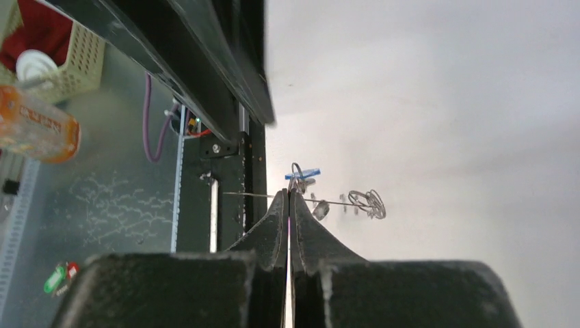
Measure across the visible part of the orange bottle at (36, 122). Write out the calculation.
True size: about 10.0 cm
Endpoints: (27, 155), (43, 103)
Size in the image = sqrt((43 - 27)^2 + (155 - 103)^2) = 54 px
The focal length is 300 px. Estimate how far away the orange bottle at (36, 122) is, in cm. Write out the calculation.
Depth = focal length * true size / size in the image = 300 * 10.0 / 54 = 55.6 cm
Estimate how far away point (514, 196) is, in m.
0.38
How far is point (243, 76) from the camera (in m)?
0.12
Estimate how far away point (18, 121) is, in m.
0.48
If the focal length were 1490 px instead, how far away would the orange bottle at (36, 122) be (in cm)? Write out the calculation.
Depth = focal length * true size / size in the image = 1490 * 10.0 / 54 = 275.9 cm
